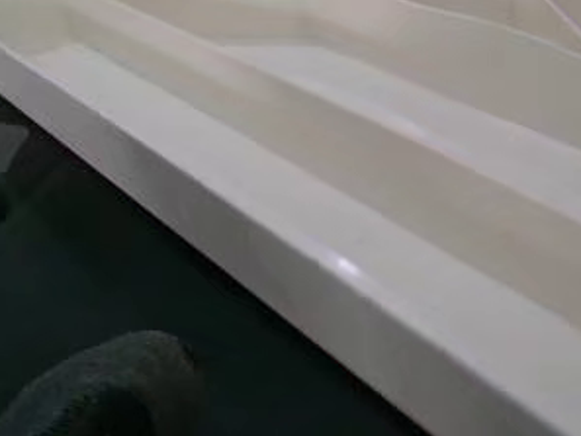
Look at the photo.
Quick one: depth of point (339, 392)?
18.1 centimeters.

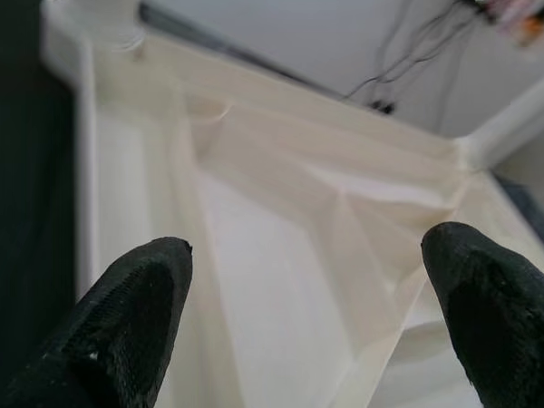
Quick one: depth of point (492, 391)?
7.0 centimeters.

